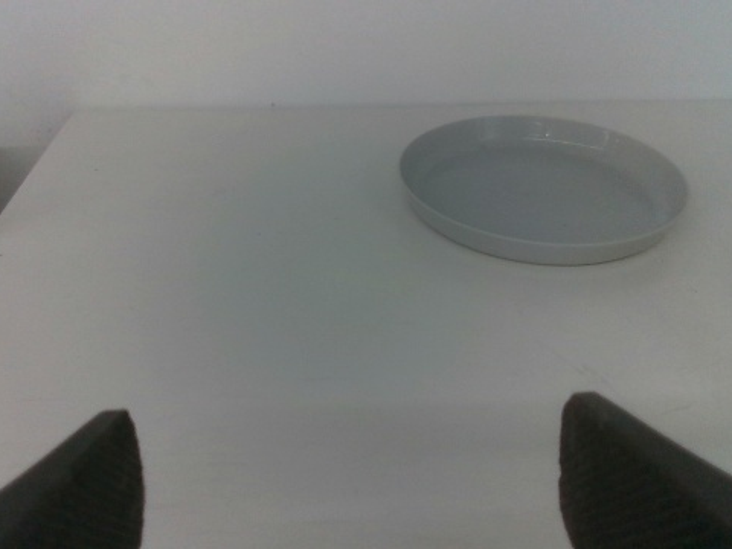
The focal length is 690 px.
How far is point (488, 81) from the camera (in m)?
0.609
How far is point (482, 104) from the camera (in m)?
0.620
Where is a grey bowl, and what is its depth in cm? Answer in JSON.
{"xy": [542, 189], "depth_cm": 48.5}
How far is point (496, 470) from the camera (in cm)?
28.4
